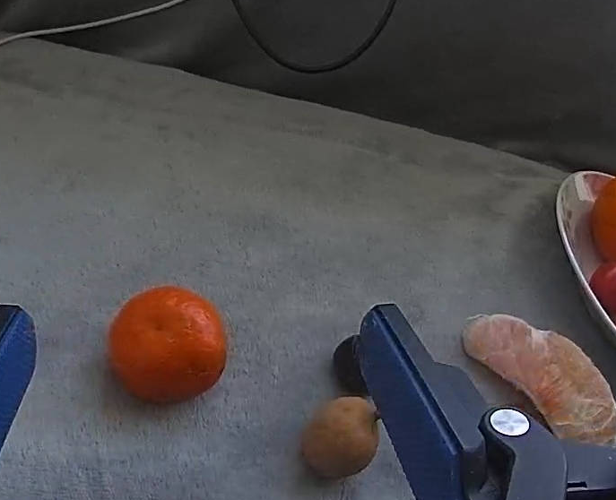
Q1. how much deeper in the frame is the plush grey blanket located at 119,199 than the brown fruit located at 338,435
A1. ~2.1 in.

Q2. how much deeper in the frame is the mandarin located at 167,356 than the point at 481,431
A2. ~3.5 in.

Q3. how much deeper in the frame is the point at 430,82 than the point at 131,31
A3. ~2.2 in.

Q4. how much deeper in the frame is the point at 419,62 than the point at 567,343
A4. ~4.3 in.

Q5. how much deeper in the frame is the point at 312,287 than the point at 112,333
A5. ~2.7 in.

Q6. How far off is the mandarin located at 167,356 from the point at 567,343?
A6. ~7.2 in.

